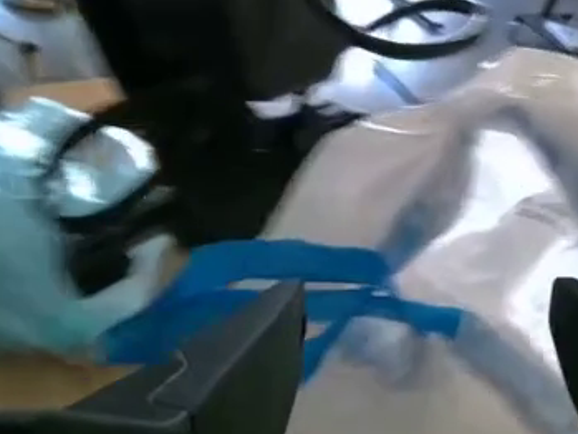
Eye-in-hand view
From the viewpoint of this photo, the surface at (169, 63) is 0.235 m away.
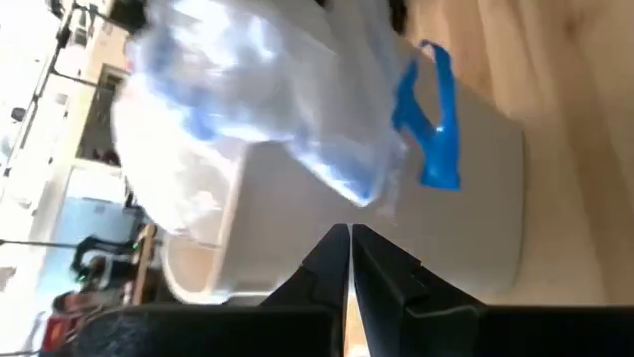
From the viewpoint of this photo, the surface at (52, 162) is 4.066 m away.
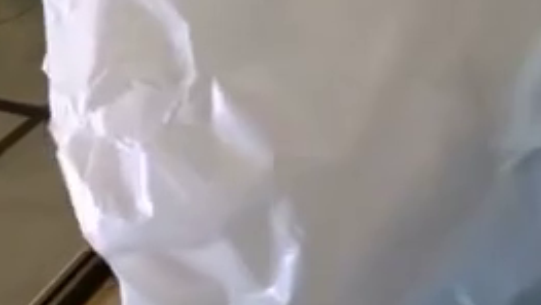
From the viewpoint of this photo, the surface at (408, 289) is 0.068 m away.
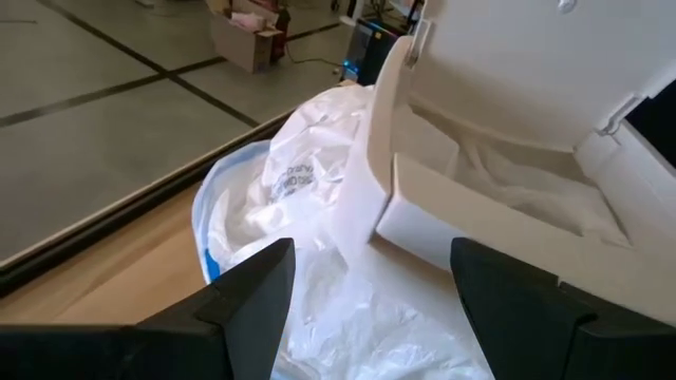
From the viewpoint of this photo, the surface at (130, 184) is 1.535 m away.
